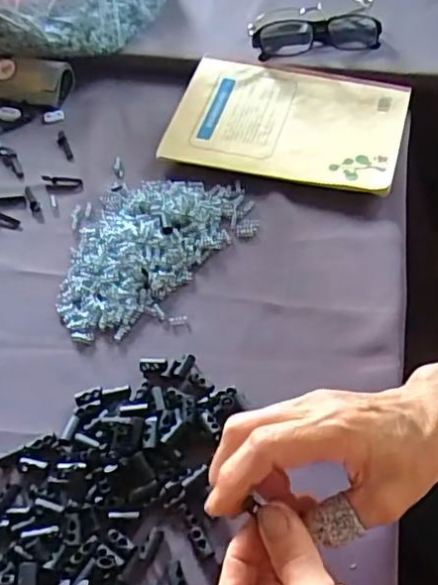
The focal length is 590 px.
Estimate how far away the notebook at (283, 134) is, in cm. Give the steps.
Edges: (176, 107), (401, 145)
Actual size ≈ 20.8 cm
Size in pixels = √((401 − 176)² + (145 − 107)²) = 228 px
Distance = focal length × actual size ÷ size in pixels = 590 × 20.8 ÷ 228 = 53.8 cm
